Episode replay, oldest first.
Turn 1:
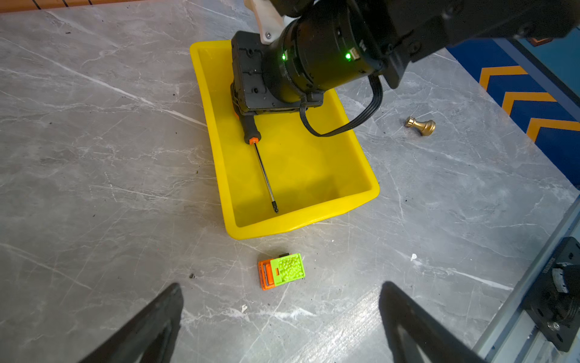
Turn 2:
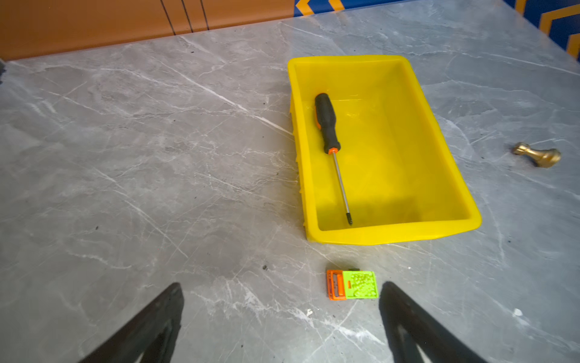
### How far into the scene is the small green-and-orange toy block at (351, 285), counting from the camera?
Around 21.8 cm.

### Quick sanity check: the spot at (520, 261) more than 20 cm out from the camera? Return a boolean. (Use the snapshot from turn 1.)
True

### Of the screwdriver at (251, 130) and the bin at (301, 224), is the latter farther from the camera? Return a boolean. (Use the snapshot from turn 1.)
False

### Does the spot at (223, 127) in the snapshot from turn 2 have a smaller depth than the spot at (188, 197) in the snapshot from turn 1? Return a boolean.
False

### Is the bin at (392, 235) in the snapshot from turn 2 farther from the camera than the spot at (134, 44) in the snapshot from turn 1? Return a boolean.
False

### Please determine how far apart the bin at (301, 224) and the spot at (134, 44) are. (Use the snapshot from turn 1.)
Around 38.3 cm.

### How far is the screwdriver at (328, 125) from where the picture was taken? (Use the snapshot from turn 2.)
Around 30.5 cm.

